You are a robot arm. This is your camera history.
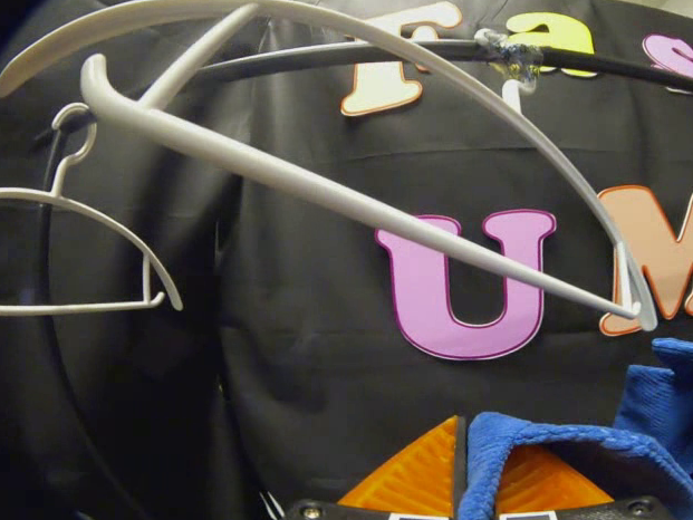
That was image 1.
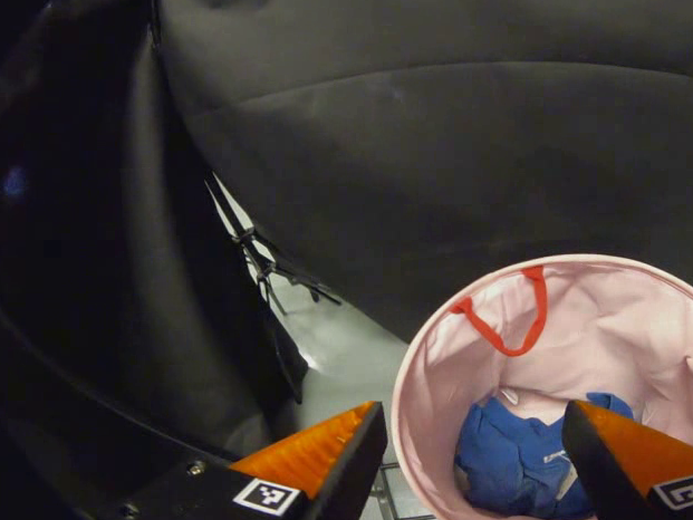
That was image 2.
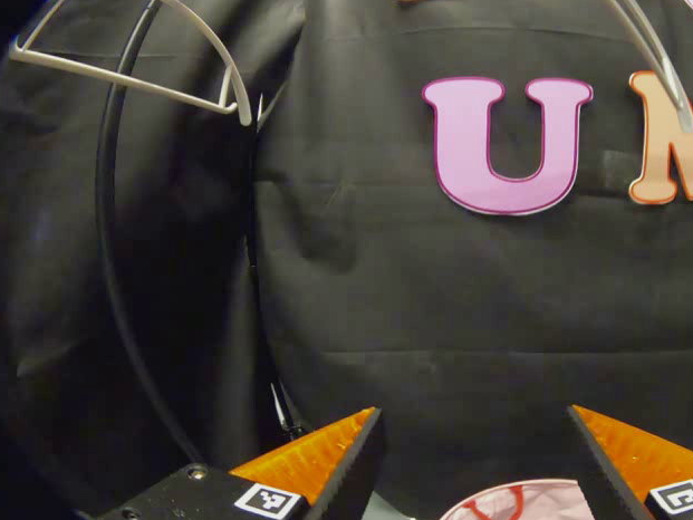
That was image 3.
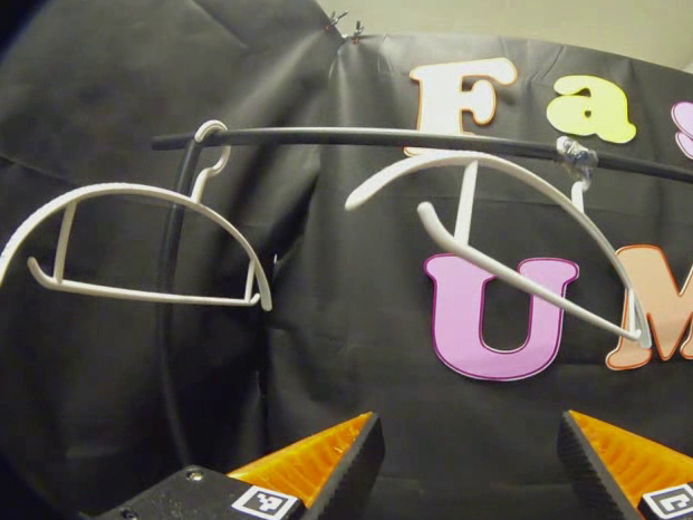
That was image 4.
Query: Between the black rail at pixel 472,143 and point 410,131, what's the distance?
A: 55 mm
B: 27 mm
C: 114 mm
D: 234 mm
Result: A: 55 mm
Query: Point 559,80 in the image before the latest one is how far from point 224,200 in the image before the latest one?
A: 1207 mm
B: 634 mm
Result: B: 634 mm
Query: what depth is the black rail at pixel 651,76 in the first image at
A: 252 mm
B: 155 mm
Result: B: 155 mm
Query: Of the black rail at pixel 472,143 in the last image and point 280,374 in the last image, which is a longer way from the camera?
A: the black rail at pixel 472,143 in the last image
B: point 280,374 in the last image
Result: B: point 280,374 in the last image
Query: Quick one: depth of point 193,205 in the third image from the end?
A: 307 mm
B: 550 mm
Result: B: 550 mm
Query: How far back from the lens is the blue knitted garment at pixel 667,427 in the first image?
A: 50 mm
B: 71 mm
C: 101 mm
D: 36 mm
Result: C: 101 mm
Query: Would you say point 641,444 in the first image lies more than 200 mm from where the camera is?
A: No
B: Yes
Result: A: No
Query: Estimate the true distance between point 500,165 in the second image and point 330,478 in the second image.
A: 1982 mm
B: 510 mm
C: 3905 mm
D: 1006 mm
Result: B: 510 mm
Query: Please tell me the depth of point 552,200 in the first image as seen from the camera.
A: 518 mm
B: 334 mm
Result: A: 518 mm
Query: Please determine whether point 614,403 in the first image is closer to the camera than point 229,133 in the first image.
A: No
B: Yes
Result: B: Yes
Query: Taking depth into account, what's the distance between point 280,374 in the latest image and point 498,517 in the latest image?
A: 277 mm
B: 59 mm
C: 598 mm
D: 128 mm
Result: C: 598 mm
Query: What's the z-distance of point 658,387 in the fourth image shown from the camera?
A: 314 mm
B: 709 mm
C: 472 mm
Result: C: 472 mm
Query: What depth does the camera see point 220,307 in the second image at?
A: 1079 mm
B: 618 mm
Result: B: 618 mm
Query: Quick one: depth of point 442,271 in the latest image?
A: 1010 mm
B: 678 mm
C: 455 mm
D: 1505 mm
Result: B: 678 mm
